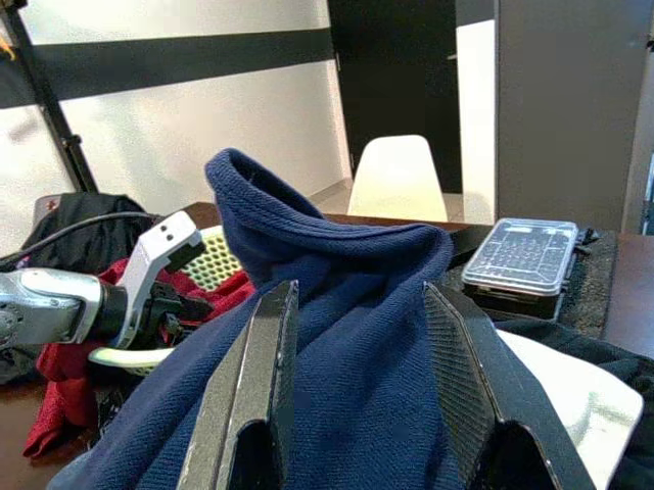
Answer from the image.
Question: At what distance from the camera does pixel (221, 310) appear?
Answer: Looking through the camera, pixel (221, 310) is about 0.43 meters away.

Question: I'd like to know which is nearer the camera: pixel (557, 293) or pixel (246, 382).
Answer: Comparing pixel (557, 293) with pixel (246, 382), the nearer to the camera is pixel (246, 382).

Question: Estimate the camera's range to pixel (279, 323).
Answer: The distance between the lens and pixel (279, 323) is 0.09 meters.

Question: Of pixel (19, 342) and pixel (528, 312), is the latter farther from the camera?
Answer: Yes.

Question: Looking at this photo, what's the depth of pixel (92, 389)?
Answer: Pixel (92, 389) sits 0.36 meters from the camera.

